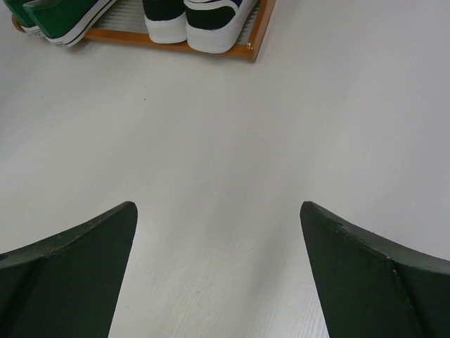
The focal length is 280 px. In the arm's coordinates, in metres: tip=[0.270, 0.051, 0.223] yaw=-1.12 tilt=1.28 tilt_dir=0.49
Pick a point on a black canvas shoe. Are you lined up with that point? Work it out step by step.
Black canvas shoe: pixel (216, 21)
Spot straight below the gripper: (246, 254)
Error right in the image ≈ -0.025 m
Error up in the image ≈ 0.303 m
Image right, in the arm's axes = (cos(yaw), sin(yaw)) = (cos(-1.12), sin(-1.12)) = (0.436, -0.900)
Image up, in the arm's axes = (-sin(yaw), cos(yaw)) = (0.900, 0.436)
Move = error right × image right + error up × image up = -0.025 × (0.436, -0.900) + 0.303 × (0.900, 0.436) = (0.262, 0.155) m
Target = tip + move = (0.270, 0.051) + (0.262, 0.155) = (0.532, 0.206) m
Length of the move = √(0.262² + 0.155²) = 0.304 m
Lined up (within 0.02 m)? 0.304 ≥ 0.02, so no
